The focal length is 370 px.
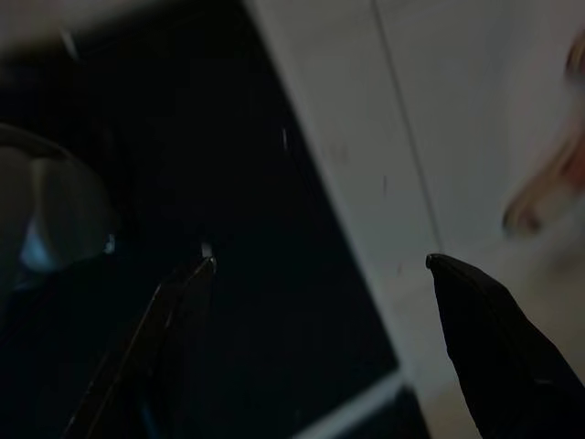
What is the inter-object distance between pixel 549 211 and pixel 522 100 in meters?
0.26

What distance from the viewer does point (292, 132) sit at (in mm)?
621

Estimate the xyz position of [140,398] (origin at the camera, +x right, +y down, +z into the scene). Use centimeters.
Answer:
(-2.6, 3.2, 6.4)

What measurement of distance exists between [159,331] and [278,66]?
1.963ft

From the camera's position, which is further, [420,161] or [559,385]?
[420,161]

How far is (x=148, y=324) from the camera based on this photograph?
0.07 meters

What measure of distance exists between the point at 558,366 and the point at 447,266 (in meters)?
0.04

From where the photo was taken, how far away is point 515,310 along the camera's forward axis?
0.08 metres

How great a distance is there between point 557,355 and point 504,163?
0.88 meters

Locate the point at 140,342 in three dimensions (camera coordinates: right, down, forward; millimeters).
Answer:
(-29, 24, 70)

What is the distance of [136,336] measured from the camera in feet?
0.23

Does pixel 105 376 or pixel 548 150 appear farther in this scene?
pixel 548 150

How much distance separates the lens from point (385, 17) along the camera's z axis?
0.68 metres

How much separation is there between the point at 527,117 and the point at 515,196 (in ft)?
0.59

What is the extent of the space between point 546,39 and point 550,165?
11.06 inches

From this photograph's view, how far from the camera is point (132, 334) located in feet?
0.23

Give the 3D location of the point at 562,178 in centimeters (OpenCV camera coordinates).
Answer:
(61.9, -8.4, 84.7)

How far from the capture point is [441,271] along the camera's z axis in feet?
0.34

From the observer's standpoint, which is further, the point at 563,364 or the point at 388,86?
the point at 388,86

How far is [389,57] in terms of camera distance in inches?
27.05

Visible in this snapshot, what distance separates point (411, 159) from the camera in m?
0.72
